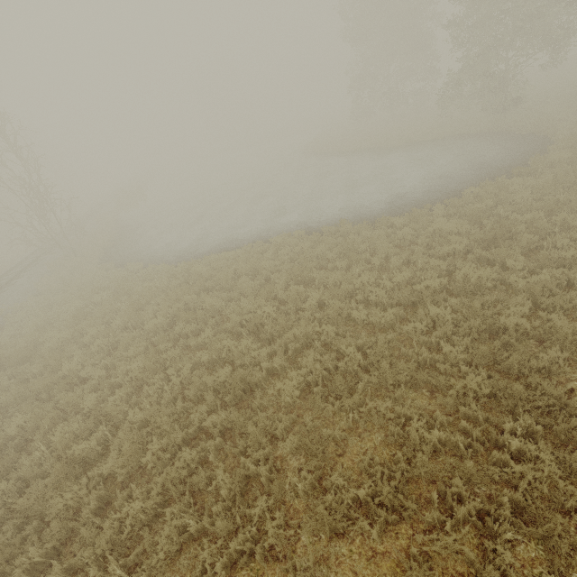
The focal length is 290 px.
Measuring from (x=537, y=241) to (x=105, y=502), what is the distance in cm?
1247

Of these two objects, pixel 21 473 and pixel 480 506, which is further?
pixel 21 473

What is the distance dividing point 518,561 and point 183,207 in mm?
28567

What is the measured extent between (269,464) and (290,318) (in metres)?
3.90

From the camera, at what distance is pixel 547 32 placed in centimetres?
1739

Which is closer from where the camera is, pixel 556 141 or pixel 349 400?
pixel 349 400

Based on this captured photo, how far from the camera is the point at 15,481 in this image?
6.19m

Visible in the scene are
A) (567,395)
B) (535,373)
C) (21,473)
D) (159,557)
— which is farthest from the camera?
(21,473)

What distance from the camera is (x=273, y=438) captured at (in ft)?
18.4

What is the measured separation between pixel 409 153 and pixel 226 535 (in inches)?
925

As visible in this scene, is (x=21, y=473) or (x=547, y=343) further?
(x=21, y=473)

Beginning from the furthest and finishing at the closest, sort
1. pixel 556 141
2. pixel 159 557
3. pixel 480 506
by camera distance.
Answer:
pixel 556 141, pixel 159 557, pixel 480 506

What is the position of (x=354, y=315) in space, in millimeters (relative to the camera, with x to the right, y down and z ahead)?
(1688, 700, 7348)

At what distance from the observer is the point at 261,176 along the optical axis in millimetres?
29469

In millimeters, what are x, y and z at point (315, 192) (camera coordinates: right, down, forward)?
(1851, -6464, 19422)

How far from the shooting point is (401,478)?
4.13m

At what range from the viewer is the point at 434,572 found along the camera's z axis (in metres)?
3.59

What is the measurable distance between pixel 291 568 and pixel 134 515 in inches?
108

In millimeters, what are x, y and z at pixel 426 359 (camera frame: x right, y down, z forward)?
(2856, 1460, 5953)

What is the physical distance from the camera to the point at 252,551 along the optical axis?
13.9ft

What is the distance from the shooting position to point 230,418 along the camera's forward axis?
18.7 ft

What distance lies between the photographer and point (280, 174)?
90.5 feet

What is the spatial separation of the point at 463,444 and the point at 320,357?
288cm
